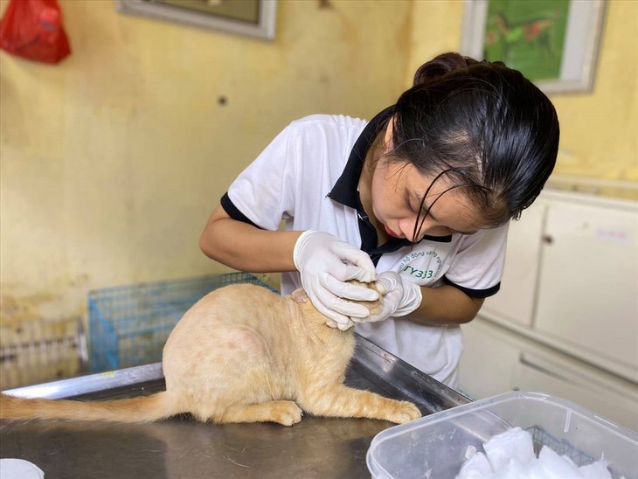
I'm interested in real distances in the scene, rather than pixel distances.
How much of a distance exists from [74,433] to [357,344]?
1.85 feet

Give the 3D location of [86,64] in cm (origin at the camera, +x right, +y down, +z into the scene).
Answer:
(-84, -64, 164)

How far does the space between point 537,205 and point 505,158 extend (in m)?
1.21

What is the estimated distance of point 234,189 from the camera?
101 centimetres

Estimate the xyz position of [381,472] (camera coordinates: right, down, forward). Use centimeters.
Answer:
(8, 29, 57)

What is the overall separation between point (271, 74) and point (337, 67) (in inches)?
18.4

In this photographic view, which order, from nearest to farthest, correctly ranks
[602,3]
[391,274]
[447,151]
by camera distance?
1. [447,151]
2. [391,274]
3. [602,3]

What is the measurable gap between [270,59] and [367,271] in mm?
1170

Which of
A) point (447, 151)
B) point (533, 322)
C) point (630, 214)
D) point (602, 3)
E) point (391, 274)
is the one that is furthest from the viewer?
point (533, 322)

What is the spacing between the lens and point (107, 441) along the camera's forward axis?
0.72 metres

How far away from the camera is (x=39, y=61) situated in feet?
5.12

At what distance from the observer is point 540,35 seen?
1.72 m

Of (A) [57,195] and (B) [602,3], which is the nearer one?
(B) [602,3]

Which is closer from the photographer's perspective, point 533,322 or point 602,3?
point 602,3

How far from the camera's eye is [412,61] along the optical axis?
1.09 m

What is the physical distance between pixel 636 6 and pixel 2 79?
1.92 meters

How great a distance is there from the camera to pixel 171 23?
1655 mm

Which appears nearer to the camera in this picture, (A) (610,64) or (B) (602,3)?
(B) (602,3)

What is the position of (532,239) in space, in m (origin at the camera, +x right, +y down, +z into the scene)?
(0.84, 0.00, 1.78)

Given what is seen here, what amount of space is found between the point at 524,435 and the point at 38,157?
1.55 m

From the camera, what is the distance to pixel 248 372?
0.81 m

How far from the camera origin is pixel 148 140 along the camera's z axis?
1740mm

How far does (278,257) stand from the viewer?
3.10 feet
